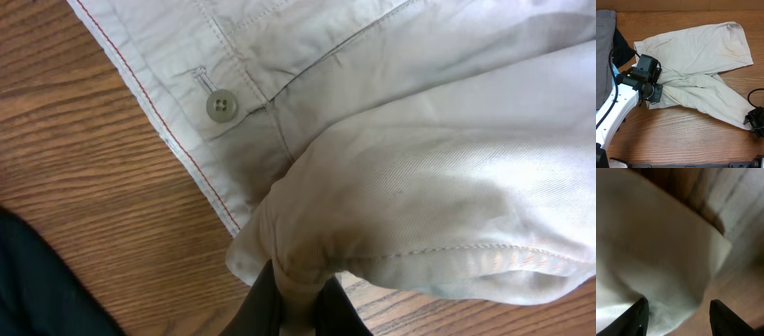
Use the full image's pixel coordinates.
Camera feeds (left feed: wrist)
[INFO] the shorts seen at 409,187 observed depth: 14.8 cm.
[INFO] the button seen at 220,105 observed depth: 16.9 cm.
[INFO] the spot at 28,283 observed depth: 17.6 cm.
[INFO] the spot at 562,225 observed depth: 17.1 cm.
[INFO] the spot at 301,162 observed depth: 16.5 cm.
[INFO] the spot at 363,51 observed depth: 16.7 cm.
